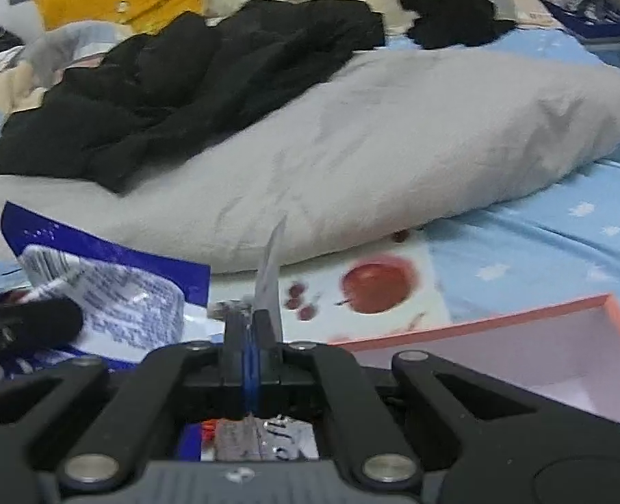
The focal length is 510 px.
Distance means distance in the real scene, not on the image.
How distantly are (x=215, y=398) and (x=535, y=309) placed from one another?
1.276ft

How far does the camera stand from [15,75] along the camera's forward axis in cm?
124.2

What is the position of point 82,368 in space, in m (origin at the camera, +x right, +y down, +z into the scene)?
(-0.040, 0.022, 0.083)

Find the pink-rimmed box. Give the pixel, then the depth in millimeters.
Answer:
(541, 359), 452 millimeters

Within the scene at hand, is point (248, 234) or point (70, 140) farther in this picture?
point (70, 140)

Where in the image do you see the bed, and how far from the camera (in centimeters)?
[610, 215], 64.7 centimeters

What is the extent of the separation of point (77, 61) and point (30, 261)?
4.345 feet

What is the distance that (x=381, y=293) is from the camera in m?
0.611

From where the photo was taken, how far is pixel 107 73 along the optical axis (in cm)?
83.5

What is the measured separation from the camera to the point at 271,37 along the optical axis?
35.69 inches

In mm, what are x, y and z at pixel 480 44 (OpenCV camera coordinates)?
(474, -541, 1236)

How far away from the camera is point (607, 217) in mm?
645

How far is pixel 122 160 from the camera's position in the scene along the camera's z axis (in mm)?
717

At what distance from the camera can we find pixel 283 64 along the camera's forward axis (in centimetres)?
83.1

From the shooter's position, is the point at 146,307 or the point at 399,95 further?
the point at 399,95

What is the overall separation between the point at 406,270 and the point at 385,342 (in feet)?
0.738

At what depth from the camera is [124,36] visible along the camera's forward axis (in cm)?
135.9

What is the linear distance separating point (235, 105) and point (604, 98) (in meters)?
0.613

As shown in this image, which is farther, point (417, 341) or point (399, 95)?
point (399, 95)
